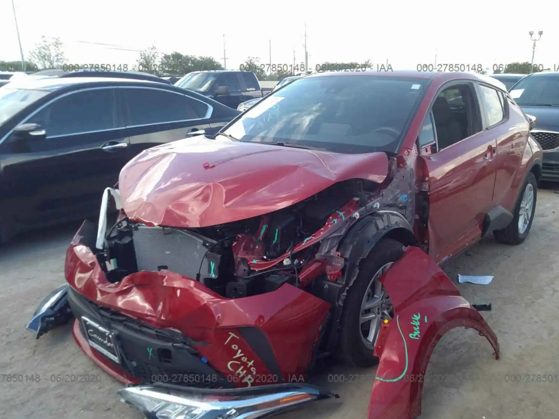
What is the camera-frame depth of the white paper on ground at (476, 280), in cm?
464.5
